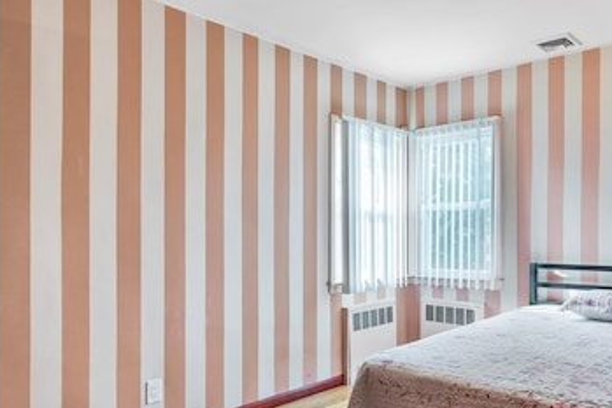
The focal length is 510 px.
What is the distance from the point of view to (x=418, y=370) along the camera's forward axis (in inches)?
79.8

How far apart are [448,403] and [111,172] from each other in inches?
82.1

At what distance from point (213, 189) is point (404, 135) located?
6.01ft

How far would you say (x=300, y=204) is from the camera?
3721mm

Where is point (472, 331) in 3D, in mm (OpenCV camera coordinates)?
(903, 694, 2628)

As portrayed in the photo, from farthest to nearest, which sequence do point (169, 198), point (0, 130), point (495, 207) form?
1. point (495, 207)
2. point (169, 198)
3. point (0, 130)

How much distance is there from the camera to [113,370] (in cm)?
289

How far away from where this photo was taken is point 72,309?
280 centimetres

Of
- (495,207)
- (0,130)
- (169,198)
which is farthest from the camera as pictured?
(495,207)

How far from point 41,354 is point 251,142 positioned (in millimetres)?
1642

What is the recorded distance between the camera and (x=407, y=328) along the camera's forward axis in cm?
440

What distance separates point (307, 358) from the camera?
12.2ft

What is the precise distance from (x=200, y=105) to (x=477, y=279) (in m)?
2.35

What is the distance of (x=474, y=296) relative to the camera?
3.96 meters

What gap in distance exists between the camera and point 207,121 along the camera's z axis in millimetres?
3315

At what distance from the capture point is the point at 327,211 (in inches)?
152

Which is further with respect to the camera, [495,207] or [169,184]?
[495,207]

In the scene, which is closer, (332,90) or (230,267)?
(230,267)

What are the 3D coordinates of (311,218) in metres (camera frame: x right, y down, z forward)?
(0.06, 0.11, 3.77)

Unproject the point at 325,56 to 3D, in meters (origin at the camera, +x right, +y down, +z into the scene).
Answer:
(0.17, -1.07, 3.86)

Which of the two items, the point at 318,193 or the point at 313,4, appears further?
the point at 318,193

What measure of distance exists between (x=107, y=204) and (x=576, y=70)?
3.12 meters

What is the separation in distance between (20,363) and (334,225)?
79.7 inches
